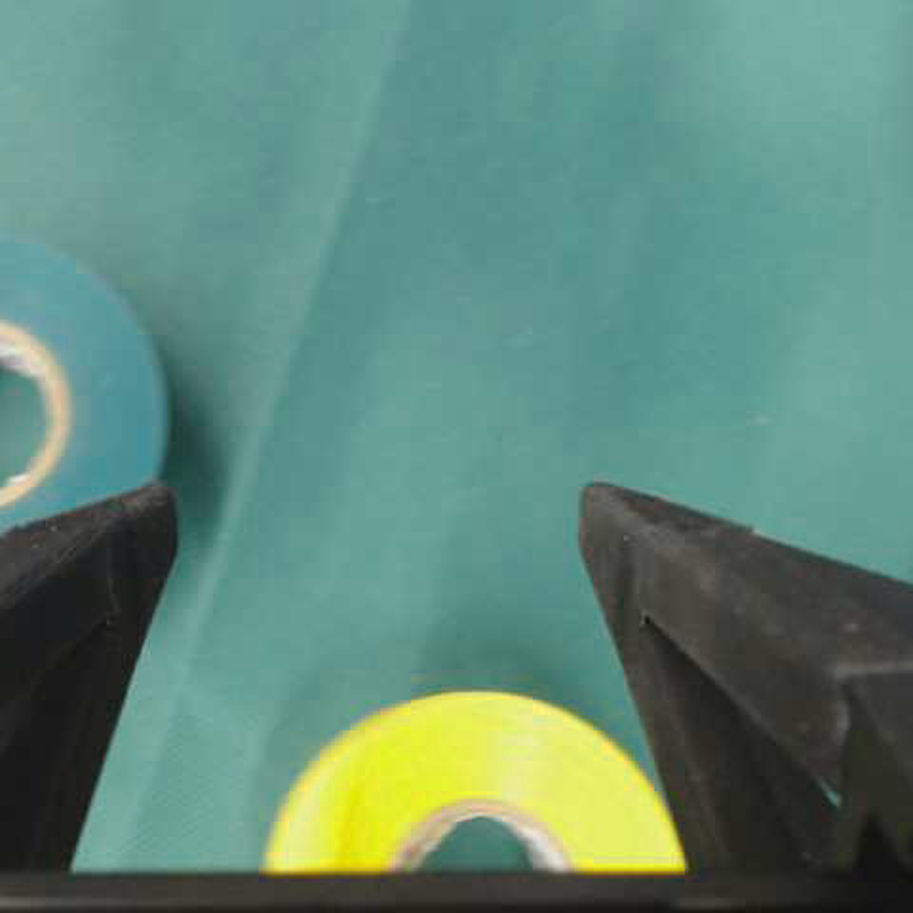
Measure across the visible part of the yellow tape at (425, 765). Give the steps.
Real span ≈ 6.2 cm
Opposite edges: (297, 782), (647, 782)
Apparent span = 647 - 297 = 350 px
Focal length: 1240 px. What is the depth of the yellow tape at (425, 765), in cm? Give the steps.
Distance = focal length · real span / apparent span = 1240 · 6.2 / 350 = 22.0 cm
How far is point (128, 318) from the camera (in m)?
0.227
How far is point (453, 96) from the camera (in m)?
0.266
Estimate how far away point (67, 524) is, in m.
0.133
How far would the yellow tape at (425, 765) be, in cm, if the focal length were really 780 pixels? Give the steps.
Distance = focal length · real span / apparent span = 780 · 6.2 / 350 = 13.8 cm
